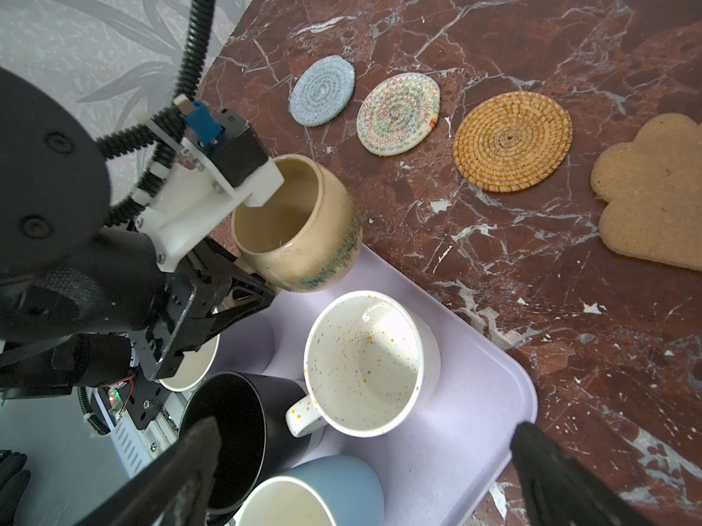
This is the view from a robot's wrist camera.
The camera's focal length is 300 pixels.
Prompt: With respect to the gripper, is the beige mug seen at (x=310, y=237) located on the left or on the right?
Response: left

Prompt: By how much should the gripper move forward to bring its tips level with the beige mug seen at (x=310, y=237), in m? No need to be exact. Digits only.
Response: 0.14

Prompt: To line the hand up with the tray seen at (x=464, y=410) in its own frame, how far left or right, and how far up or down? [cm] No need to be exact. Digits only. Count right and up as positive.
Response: [9, -13]

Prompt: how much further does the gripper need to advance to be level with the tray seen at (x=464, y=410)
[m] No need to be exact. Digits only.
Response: 0.11

